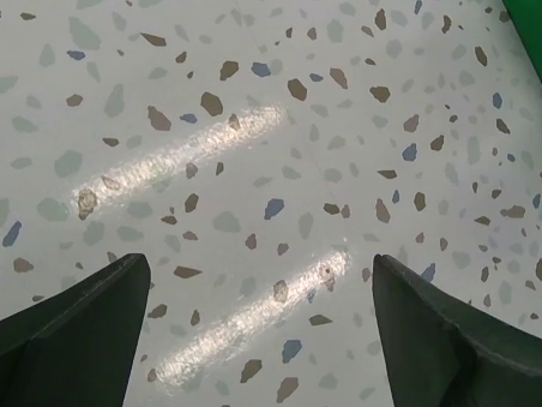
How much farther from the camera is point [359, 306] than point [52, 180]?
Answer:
6.4 cm
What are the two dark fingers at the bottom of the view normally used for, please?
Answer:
Gripping and holding objects.
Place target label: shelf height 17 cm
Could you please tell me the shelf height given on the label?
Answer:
17 cm
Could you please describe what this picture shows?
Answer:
A pale surface speckled with brown, grey-green and blue chips, with two bright streaks of reflected light, dark gripper fingers at the lower corners and a bit of green at the top right.
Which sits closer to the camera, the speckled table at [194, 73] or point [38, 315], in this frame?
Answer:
Point [38, 315]
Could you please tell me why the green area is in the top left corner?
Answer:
The green area is actually in the top right corner.
